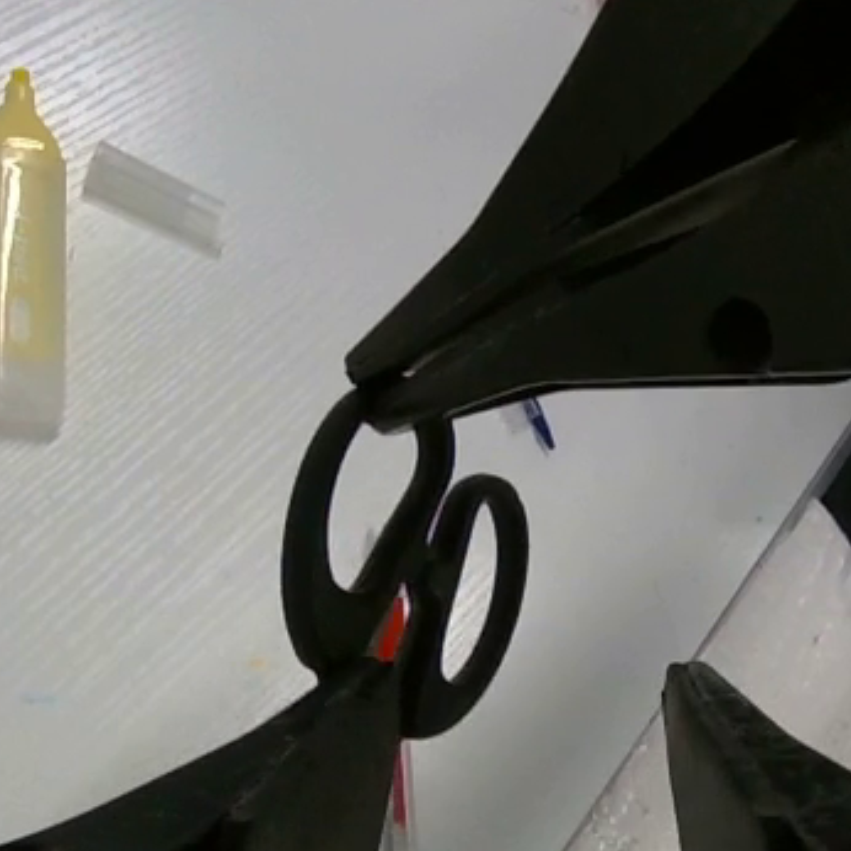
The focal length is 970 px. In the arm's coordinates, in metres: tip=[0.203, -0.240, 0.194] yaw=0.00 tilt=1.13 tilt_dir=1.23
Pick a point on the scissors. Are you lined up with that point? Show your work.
Scissors: at (421, 544)
Where the gripper would land if lowered vertically: (454, 679)
Error right in the image ≈ -0.009 m
Error up in the image ≈ 0.022 m
Image right, in the arm's axes = (cos(yaw), sin(yaw)) = (cos(0.00), sin(0.00)) = (1.000, 0.000)
Image up, in the arm's axes = (-sin(yaw), cos(yaw)) = (0.000, 1.000)
Move = error right × image right + error up × image up = -0.009 × (1.000, 0.000) + 0.022 × (0.000, 1.000) = (-0.009, 0.022) m
Goal = tip + move = (0.203, -0.240) + (-0.009, 0.022) = (0.194, -0.218) m
Length of the move = √((-0.009)² + 0.022²) = 0.024 m
Lined up (within 0.02 m)? 0.024 ≥ 0.02, so no
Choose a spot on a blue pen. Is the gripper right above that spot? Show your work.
Blue pen: at (547, 436)
Where the gripper would land if lowered vertically: (454, 679)
Error right in the image ≈ 0.131 m
Error up in the image ≈ 0.100 m
Image right, in the arm's axes = (cos(yaw), sin(yaw)) = (cos(0.00), sin(0.00)) = (1.000, 0.000)
Image up, in the arm's axes = (-sin(yaw), cos(yaw)) = (0.000, 1.000)
Move = error right × image right + error up × image up = 0.131 × (1.000, 0.000) + 0.100 × (0.000, 1.000) = (0.131, 0.100) m
Goal = tip + move = (0.203, -0.240) + (0.131, 0.100) = (0.334, -0.140) m
Length of the move = √(0.131² + 0.100²) = 0.165 m
Lined up (within 0.02 m)? 0.165 ≥ 0.02, so no
